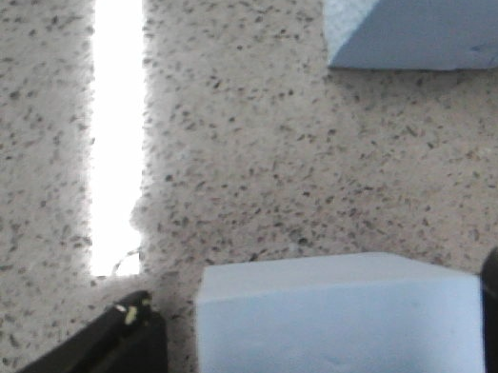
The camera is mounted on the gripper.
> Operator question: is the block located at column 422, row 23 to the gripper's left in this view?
No
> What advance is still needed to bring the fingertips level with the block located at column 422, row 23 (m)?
0.030
